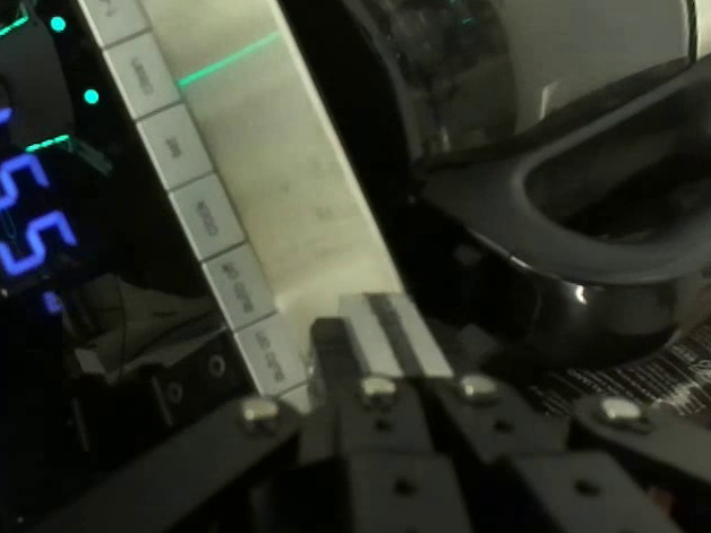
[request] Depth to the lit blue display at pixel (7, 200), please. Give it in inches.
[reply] 6.1 in
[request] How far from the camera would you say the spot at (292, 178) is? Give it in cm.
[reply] 18.5 cm
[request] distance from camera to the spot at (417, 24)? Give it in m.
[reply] 0.239 m
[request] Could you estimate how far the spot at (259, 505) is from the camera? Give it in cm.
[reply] 11.7 cm
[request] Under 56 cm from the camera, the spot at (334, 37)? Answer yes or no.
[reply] yes
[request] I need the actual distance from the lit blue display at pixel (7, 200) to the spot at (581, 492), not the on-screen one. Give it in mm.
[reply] 114 mm
